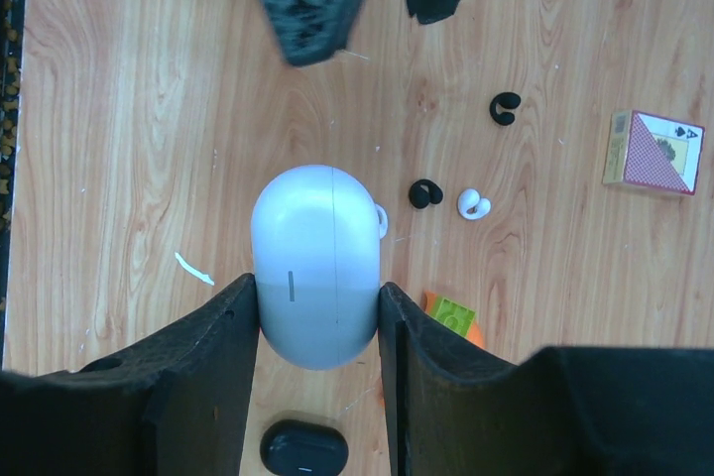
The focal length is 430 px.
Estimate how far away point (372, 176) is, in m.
0.33
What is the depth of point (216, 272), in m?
0.30
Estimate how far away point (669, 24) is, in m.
0.40
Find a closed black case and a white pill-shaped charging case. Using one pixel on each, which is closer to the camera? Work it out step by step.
Closed black case: at (304, 449), depth: about 30.3 cm
White pill-shaped charging case: at (316, 262), depth: about 12.2 cm
Comparison: 12.2 < 30.3
Closer: white pill-shaped charging case
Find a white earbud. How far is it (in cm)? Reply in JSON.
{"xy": [473, 205], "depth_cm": 34.2}
